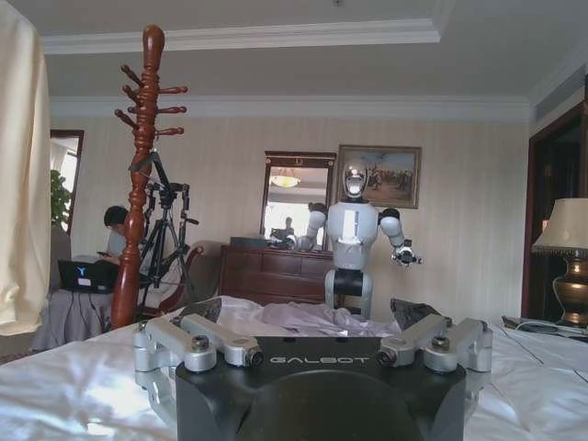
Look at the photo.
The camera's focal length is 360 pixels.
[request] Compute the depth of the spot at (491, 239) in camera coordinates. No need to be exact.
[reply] ~3.3 m
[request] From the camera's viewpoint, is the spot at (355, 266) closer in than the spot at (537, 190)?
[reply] yes
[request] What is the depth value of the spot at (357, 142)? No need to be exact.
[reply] ~3.6 m
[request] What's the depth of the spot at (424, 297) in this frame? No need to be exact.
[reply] ~3.4 m
